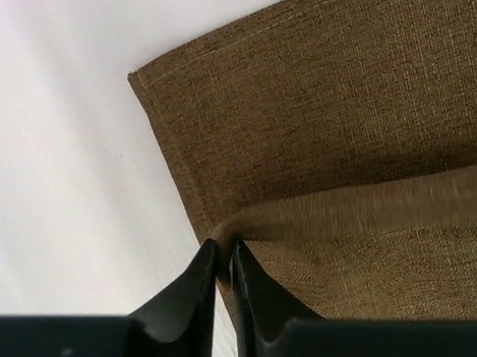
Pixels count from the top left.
What's the z-distance of the cloth at (360, 129) from the camera?
Answer:
15.1cm.
To get my fingers lined up with the cloth at (360, 129), which way and how far do I move sideways?
Answer:
5.2cm right, approximately.
